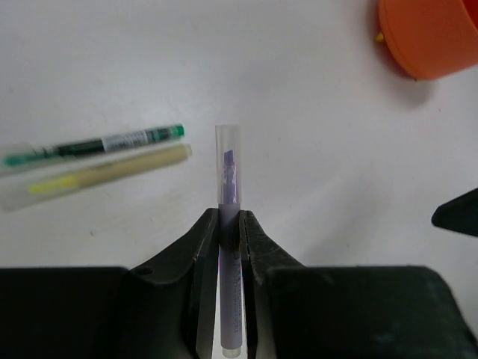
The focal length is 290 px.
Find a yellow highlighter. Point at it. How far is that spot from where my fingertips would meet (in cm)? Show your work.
Where the fingertips would meet: at (229, 215), depth: about 14.9 cm
Yellow highlighter: at (48, 188), depth: about 18.2 cm
Forward = object depth - fingertip depth = 18.2 - 14.9 = 3.3 cm
Right of the fingertips: about -11.5 cm
Down from the fingertips: about -1.3 cm
Distance = sqrt(forward^2 + right^2 + down^2) = sqrt(3.3^2 + (-11.5)^2 + (-1.3)^2) = 12.0 cm
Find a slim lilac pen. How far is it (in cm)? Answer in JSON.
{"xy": [233, 288], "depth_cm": 14.3}
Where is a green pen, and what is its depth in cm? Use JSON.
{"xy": [138, 138], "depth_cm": 20.5}
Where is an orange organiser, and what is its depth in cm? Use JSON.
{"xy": [430, 35], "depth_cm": 30.9}
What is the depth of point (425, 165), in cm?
38.6
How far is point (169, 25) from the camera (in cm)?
23.4
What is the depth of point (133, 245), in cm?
20.4
